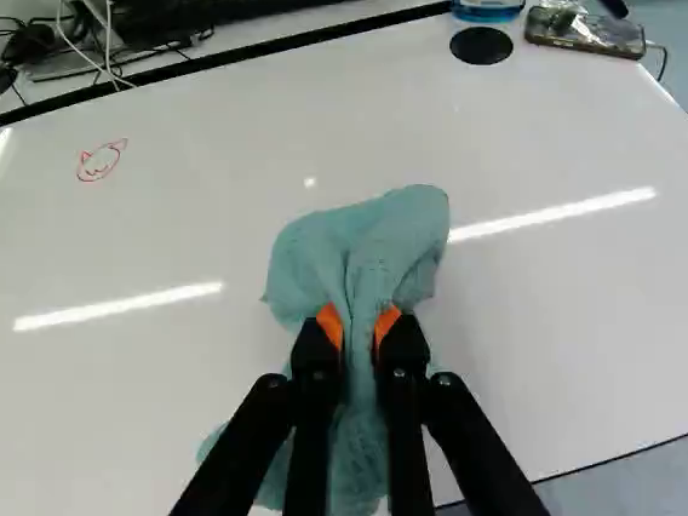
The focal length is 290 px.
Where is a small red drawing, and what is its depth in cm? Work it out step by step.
Position in the image: (101, 162)
Endpoints: (77, 170), (120, 155)
Size in the image = sqrt((120 - 77)**2 + (170 - 155)**2) = 46 px
Physical size ~ 6.5 cm
Distance = focal length * physical size / size in the image = 290 * 6.5 / 46 = 41.0 cm
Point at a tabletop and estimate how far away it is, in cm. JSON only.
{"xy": [200, 234], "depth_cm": 33.3}
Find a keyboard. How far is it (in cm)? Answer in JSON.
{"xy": [248, 3], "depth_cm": 47.3}
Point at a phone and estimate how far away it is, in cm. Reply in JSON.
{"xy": [585, 33], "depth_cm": 39.9}
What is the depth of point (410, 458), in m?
0.094
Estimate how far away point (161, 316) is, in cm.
29.6
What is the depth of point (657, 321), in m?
0.255
